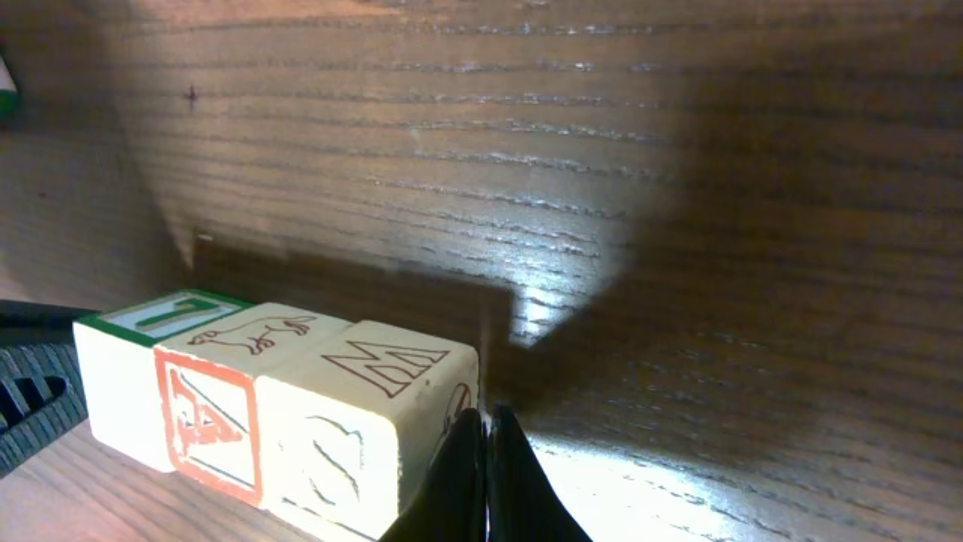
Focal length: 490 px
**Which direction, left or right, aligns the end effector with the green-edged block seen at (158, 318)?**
left

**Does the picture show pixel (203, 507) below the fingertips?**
yes

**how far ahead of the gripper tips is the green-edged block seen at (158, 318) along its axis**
2.6 cm

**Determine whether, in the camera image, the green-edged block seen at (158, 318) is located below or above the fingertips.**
above

